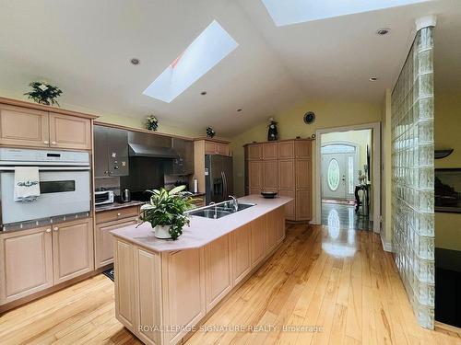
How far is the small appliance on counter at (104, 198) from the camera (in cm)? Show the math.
Endpoints: (94, 197), (114, 197)
Real span: about 28.4 cm
Span in pixels = 114 - 94 = 20 px
Focal length: about 220 px
Distance = focal length * real span / span in pixels = 220 * 28.4 / 20 = 312.4 cm
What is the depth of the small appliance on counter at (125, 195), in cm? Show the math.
Endpoints: (125, 187), (124, 202)
Real span: about 23.5 cm
Span in pixels = sqrt((125 - 124)^2 + (202 - 187)^2) = 15 px
Distance = focal length * real span / span in pixels = 220 * 23.5 / 15 = 344.7 cm
